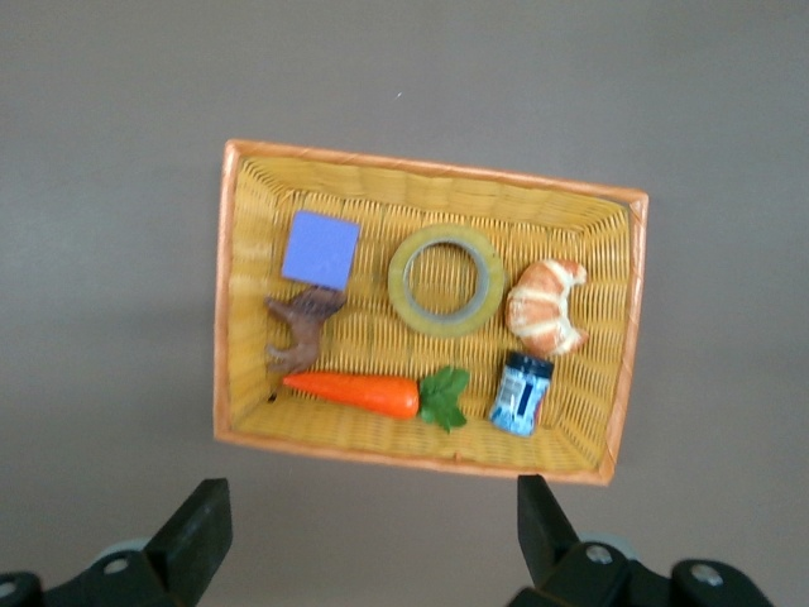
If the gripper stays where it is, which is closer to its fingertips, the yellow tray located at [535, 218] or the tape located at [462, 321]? tape
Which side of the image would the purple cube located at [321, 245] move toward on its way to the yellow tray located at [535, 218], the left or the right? right
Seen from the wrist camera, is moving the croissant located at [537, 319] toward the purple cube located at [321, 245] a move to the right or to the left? left
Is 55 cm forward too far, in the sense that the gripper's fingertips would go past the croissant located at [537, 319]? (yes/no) Yes
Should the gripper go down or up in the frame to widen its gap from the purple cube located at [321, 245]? down
